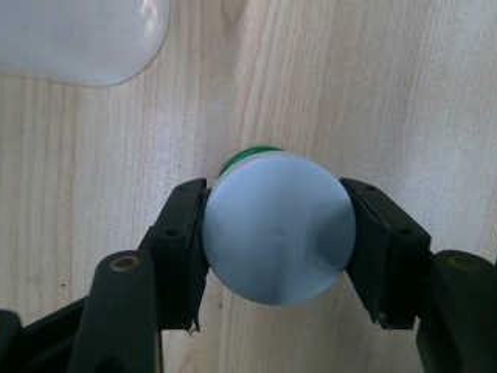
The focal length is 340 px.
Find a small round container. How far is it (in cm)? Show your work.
Location: (280, 237)
Edges: (202, 227), (354, 227)
Size in the image = 354 - 202 = 152 px
Real size ≈ 3.9 cm
Depth = focal length · real size / size in the image = 340 · 3.9 / 152 = 8.7 cm
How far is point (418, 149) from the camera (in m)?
0.14
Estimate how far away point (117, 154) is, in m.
0.14
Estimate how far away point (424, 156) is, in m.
0.14
